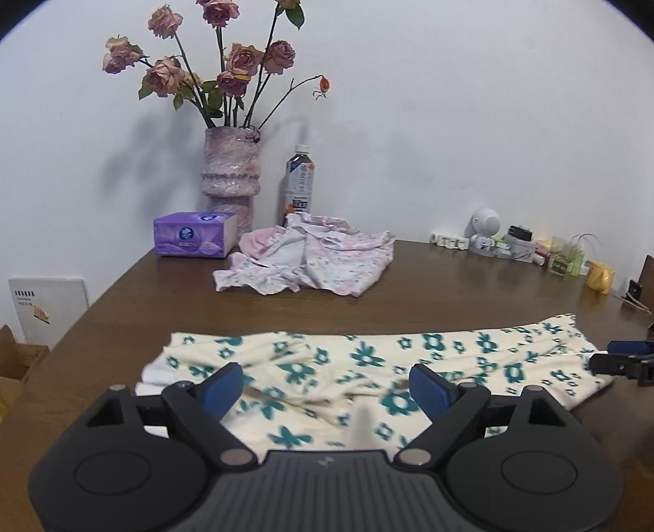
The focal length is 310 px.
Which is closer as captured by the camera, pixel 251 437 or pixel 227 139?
pixel 251 437

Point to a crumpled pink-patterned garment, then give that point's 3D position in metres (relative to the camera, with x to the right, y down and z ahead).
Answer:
[311, 262], at (-0.022, -0.049, 0.437)

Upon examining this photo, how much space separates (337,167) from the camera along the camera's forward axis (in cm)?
69.6

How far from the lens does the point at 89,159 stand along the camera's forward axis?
1.870ft

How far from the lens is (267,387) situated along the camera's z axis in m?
0.202

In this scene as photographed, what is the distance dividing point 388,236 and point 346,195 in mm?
209

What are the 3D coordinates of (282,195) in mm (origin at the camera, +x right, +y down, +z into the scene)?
(-108, -244, 706)

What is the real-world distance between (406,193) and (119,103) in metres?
0.809

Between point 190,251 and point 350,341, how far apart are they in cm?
34.6

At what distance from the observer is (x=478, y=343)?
1.009 feet

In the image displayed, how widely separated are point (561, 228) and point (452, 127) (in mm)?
583

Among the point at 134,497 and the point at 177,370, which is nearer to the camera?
the point at 134,497

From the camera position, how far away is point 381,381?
0.743 ft

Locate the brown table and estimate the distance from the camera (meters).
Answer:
(449, 295), 0.468 meters

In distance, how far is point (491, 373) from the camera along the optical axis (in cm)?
26.2

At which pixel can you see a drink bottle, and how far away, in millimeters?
(300, 183), 631 millimeters

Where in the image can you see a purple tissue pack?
(193,239)

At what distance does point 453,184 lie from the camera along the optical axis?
0.748 m

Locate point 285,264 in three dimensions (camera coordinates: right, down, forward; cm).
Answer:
(-6.6, -5.0, 48.3)

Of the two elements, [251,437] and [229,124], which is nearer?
[251,437]

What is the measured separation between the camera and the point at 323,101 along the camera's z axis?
0.621 meters
